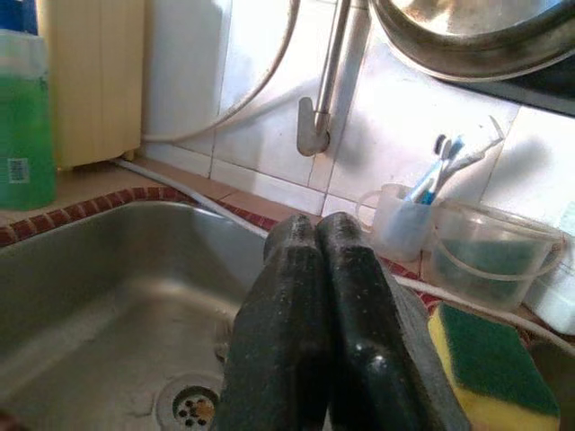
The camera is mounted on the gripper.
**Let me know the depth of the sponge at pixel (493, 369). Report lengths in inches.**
10.3 in from the camera.

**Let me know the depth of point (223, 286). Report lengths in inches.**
20.2 in from the camera.

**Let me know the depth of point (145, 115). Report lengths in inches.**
22.7 in from the camera.

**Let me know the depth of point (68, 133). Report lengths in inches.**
17.0 in from the camera.

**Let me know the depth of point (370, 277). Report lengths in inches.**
2.5 in from the camera.

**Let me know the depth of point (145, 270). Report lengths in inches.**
19.8 in from the camera.

